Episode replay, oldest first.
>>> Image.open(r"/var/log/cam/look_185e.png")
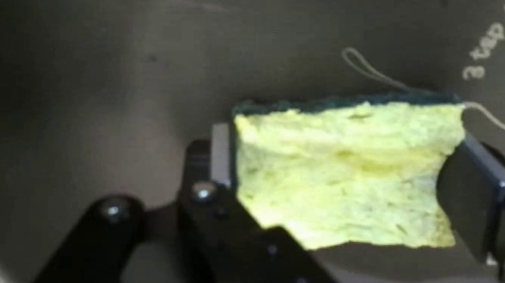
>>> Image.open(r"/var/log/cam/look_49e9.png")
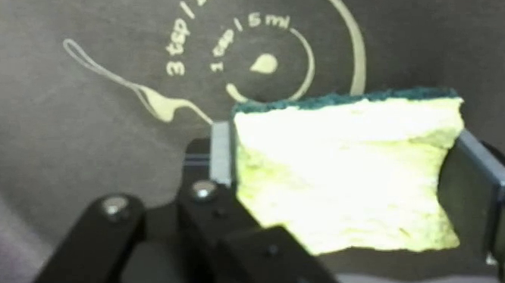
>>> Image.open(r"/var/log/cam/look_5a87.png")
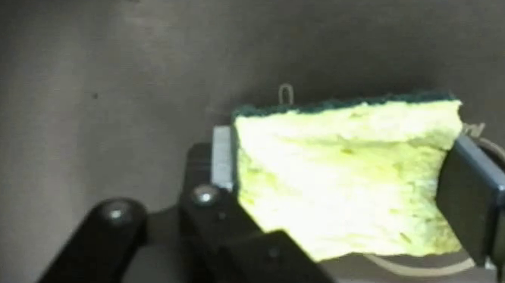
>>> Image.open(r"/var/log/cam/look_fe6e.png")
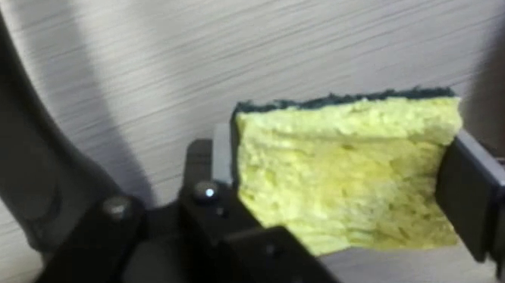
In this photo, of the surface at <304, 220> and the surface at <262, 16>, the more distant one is the surface at <262, 16>.
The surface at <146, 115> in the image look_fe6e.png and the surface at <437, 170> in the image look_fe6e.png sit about 13.0 centimetres from each other.
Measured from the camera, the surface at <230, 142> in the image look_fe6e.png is 15.1 centimetres away.
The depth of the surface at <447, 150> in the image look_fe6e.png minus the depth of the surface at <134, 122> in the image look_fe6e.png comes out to -8.4 centimetres.
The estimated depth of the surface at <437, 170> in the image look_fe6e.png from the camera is 16.3 centimetres.
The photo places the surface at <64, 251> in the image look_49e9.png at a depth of 10.3 centimetres.
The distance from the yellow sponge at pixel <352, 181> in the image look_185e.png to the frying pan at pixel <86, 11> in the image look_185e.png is 8.5 centimetres.
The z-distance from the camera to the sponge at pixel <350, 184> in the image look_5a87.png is 16.1 centimetres.
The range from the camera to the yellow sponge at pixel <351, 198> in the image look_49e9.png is 15.8 centimetres.
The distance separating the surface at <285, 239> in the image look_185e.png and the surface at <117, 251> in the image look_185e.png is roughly 3.1 centimetres.
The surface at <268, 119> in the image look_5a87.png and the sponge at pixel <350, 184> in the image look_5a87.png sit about 3.0 centimetres from each other.
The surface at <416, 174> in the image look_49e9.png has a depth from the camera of 15.7 centimetres.
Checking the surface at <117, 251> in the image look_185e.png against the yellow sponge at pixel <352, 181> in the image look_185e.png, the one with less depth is the surface at <117, 251> in the image look_185e.png.
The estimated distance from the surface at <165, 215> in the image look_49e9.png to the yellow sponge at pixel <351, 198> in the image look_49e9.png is 5.8 centimetres.
